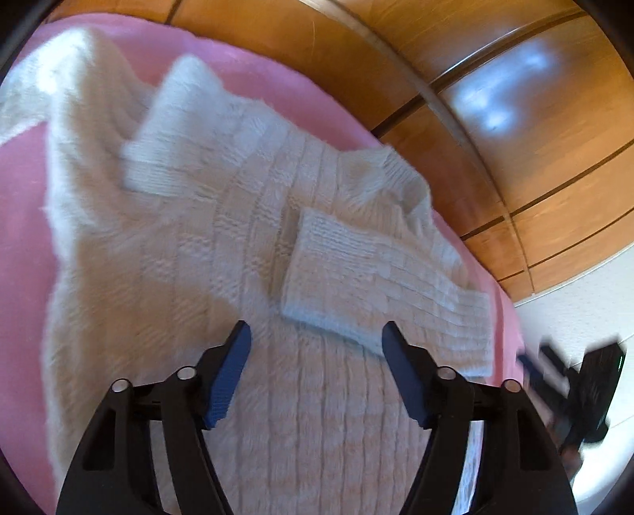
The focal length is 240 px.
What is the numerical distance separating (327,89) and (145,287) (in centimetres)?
38.2

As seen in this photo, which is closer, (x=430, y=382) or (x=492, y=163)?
(x=430, y=382)

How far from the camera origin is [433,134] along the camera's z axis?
36.3cm

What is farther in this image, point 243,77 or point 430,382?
point 243,77

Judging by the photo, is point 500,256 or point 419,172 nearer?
point 419,172

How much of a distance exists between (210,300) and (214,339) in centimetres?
2.2

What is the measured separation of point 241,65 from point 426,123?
315mm

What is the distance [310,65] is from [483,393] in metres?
0.425

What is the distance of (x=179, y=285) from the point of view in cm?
11.4

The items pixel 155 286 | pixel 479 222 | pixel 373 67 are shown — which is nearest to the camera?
pixel 155 286

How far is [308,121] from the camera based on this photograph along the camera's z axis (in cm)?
26.7

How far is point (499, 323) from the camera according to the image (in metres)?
0.516

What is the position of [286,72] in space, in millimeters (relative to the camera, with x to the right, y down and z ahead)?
(-44, -268, 265)

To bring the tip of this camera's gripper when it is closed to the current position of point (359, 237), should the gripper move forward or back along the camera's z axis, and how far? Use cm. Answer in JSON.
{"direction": "forward", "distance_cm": 6.6}

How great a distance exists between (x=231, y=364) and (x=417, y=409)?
7.3 centimetres

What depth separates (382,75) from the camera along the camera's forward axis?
11.39 inches

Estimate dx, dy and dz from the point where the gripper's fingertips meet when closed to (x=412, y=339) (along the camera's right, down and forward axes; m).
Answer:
(0.086, 0.035, 0.071)

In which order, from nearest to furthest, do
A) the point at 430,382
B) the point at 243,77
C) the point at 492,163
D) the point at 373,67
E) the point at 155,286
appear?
the point at 430,382, the point at 155,286, the point at 243,77, the point at 373,67, the point at 492,163

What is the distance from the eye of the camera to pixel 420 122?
34.9 centimetres

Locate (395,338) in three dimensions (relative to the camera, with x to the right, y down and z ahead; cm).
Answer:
(3.4, 3.3, 10.0)

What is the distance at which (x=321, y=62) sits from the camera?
0.281 meters

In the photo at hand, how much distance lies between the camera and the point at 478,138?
13.41 inches

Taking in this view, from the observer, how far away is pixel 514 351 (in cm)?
57.7

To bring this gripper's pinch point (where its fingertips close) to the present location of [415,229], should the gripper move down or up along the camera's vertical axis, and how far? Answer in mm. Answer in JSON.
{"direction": "up", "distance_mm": 75}

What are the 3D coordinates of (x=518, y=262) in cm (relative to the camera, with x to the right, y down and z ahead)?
(67.2, -0.2, 61.0)

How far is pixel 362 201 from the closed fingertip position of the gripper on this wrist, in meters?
0.149

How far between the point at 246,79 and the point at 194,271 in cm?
24.6
